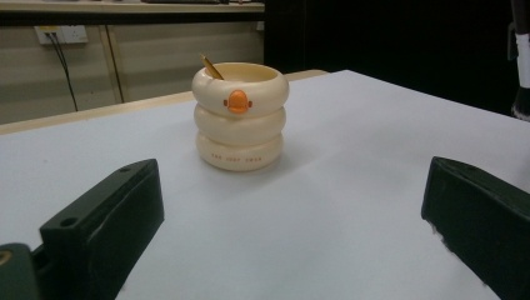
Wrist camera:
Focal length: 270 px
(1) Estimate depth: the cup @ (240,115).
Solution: ~10.1 in
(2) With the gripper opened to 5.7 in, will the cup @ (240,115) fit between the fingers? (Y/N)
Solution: Y
